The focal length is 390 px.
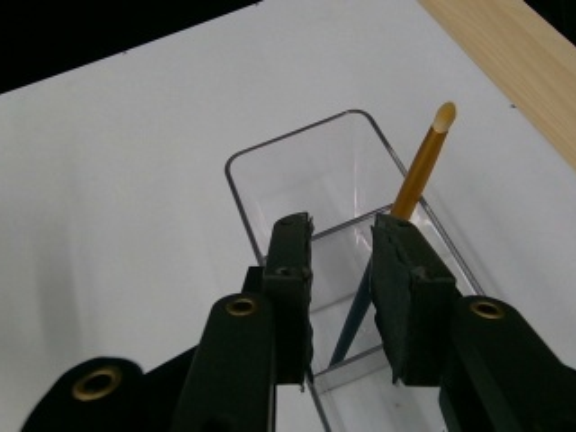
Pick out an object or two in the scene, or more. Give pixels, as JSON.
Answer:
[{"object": "clear bin", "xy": [299, 153]}]

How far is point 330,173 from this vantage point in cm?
18.0

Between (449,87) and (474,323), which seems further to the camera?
(449,87)

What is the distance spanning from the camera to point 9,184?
29.6 cm

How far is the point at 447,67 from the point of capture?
0.967 feet

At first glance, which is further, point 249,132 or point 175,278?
point 249,132

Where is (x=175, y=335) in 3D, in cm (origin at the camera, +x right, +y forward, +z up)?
(-6.5, 23.0, -7.0)

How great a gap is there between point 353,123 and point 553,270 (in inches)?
6.15

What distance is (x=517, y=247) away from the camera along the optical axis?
0.747 ft

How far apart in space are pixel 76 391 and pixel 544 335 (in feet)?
0.744

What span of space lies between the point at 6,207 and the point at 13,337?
98 millimetres

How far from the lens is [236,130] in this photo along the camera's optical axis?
0.958 ft

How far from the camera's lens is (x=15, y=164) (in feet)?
0.998

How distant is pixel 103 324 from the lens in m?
0.239

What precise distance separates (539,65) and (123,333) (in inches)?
14.59

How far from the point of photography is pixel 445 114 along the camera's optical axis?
0.117 metres

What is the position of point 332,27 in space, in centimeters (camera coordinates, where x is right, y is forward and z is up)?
(3.8, 32.9, 15.9)

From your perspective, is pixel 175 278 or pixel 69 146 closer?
pixel 175 278
